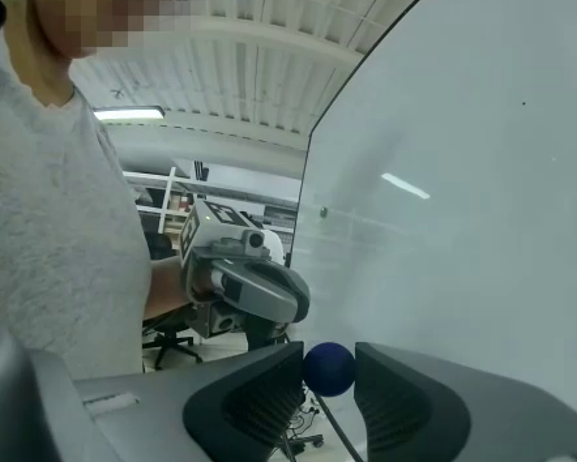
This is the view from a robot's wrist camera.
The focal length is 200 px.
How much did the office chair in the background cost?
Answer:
Can't tell from the photo.
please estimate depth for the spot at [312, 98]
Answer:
Around 215.5 centimetres.
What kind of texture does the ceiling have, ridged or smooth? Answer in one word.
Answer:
Ridged
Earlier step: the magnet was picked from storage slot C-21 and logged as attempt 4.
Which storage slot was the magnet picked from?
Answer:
The magnet was picked from storage slot C-21.
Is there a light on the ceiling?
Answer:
Yes, there is a lit light on the ceiling.
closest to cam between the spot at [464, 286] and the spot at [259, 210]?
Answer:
The nearer one is the spot at [464, 286].
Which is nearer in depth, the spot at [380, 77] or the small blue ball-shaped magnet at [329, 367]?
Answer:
The small blue ball-shaped magnet at [329, 367] is in front.
